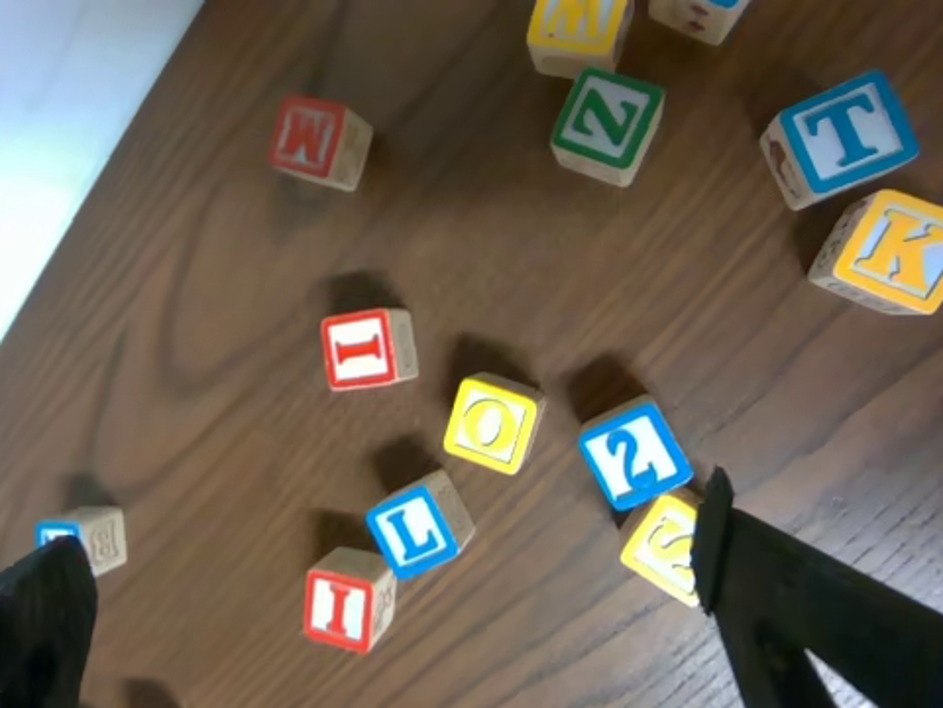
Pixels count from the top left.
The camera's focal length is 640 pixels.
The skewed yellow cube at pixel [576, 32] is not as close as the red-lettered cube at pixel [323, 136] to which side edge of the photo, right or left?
Left
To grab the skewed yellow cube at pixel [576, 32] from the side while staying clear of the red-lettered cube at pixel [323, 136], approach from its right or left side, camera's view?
Right
